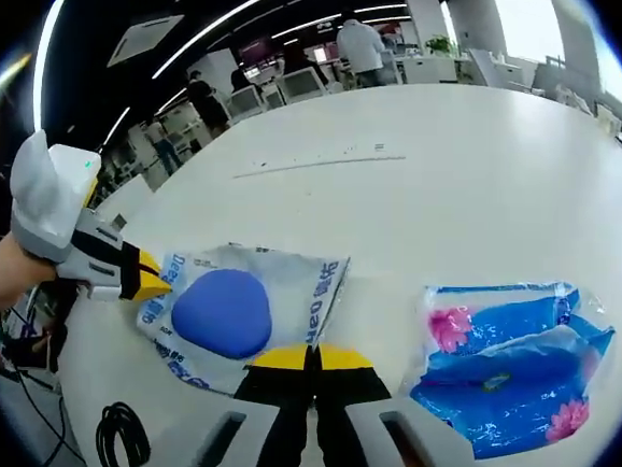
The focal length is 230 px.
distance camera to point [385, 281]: 6.0 in.
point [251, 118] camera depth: 36.0 in.
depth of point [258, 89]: 88.5 in.
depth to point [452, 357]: 2.6 in.
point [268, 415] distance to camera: 2.1 in.
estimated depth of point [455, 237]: 6.1 in.
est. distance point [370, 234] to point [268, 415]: 6.3 in.
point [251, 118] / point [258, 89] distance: 71.4 in.
